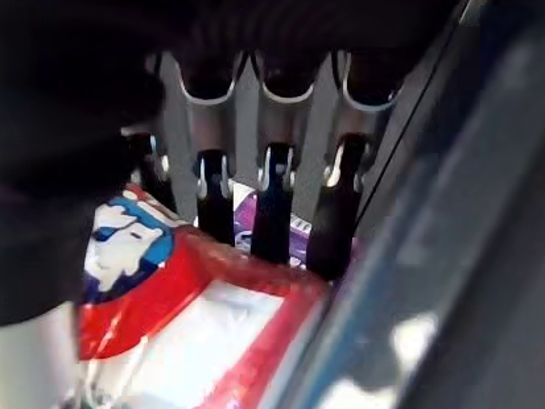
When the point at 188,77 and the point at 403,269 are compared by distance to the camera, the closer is the point at 403,269.
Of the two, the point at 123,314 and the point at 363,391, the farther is the point at 123,314.
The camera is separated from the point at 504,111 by 68 millimetres.
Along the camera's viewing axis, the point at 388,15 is 75 millimetres out.
